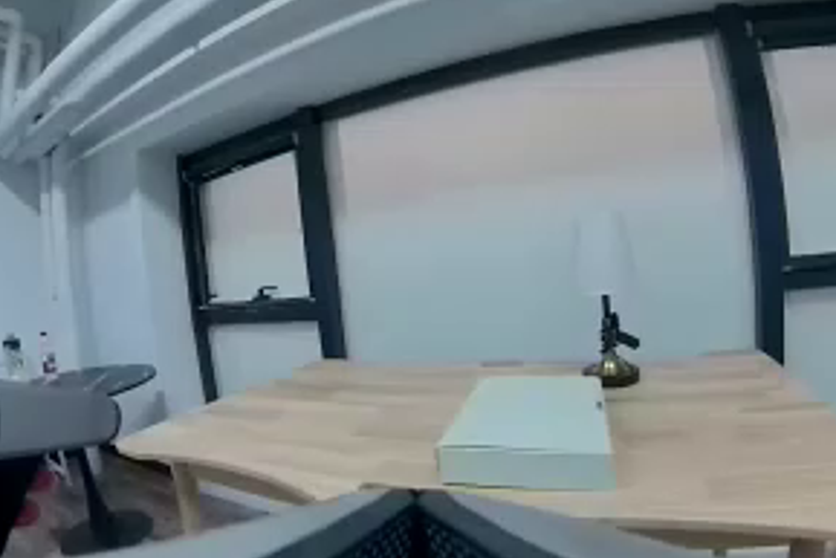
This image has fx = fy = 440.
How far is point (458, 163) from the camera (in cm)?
160.5
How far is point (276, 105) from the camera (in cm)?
173.8
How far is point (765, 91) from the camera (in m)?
1.098
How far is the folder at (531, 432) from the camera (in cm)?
63.0
